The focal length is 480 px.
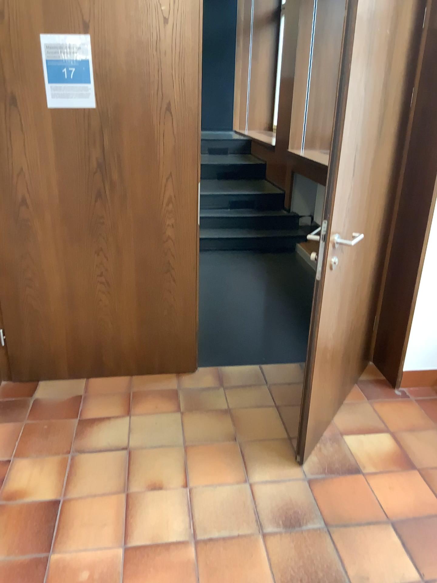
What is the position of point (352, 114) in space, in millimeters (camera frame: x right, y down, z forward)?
(490, -620, 1755)

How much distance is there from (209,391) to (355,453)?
821mm

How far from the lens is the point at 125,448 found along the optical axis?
7.13ft

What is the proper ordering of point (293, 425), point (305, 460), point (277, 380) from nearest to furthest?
point (305, 460)
point (293, 425)
point (277, 380)

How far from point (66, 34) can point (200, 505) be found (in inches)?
80.2

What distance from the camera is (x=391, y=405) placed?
2.55m

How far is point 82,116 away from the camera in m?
2.23

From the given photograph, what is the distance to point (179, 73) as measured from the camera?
87.2 inches

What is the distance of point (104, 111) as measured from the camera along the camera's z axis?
224cm

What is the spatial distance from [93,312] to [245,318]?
1230 mm

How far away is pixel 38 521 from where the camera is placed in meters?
1.79

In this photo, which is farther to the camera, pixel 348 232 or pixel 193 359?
pixel 193 359

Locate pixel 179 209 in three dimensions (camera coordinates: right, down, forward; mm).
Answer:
(-192, -383, 2457)

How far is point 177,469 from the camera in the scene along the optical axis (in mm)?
2061

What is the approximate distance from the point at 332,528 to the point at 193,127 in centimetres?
182

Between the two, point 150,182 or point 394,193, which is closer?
point 150,182

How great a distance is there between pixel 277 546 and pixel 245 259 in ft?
10.2

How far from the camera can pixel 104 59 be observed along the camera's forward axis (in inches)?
84.8

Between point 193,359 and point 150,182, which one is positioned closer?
point 150,182

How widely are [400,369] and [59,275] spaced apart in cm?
191

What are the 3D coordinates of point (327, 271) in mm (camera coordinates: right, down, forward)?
(412, -53, 1815)

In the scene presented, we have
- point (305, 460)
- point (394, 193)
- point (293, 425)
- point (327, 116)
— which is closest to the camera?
point (327, 116)

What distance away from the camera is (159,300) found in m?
2.64
